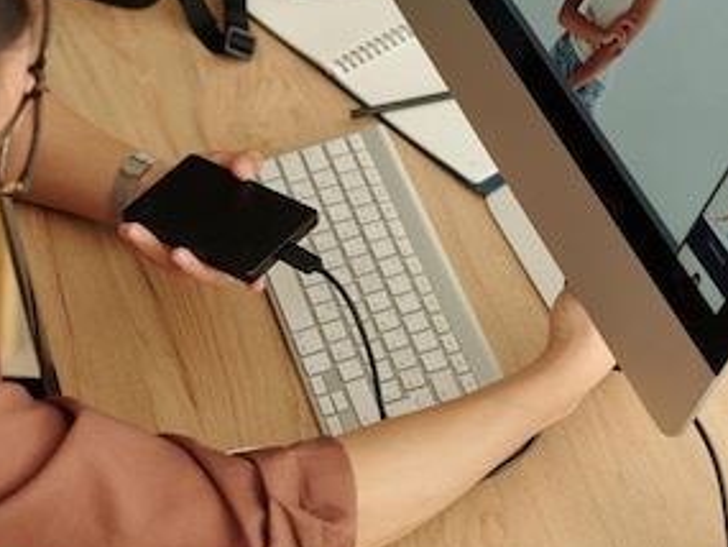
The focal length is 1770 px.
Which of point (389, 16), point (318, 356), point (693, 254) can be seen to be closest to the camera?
point (693, 254)

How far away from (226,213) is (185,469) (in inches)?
10.7

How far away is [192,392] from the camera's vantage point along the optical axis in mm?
1226

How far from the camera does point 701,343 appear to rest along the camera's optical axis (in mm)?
1022

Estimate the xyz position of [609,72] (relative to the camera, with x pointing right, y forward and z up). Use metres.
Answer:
(0.15, 1.10, 0.12)

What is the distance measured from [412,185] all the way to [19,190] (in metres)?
0.32

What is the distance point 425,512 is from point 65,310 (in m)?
0.33

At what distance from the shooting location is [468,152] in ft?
4.56

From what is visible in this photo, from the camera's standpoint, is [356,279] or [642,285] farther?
[356,279]

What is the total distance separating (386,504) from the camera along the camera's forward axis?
1097 millimetres

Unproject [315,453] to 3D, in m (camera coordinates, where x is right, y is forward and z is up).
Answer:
(-0.03, 1.10, -0.11)

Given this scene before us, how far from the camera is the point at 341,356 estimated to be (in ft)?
4.08

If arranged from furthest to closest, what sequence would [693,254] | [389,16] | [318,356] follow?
[389,16], [318,356], [693,254]

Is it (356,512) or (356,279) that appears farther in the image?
(356,279)

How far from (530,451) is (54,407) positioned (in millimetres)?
327

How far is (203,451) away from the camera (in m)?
1.08

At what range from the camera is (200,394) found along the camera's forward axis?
122 cm

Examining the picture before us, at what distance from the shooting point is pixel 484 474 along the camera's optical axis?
3.74ft

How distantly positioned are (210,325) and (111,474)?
10.0 inches

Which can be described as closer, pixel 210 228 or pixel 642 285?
pixel 642 285

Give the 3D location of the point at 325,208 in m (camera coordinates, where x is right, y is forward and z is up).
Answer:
(-0.03, 1.34, 0.05)

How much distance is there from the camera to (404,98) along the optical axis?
1.44 m

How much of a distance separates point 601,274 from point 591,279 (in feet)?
0.05
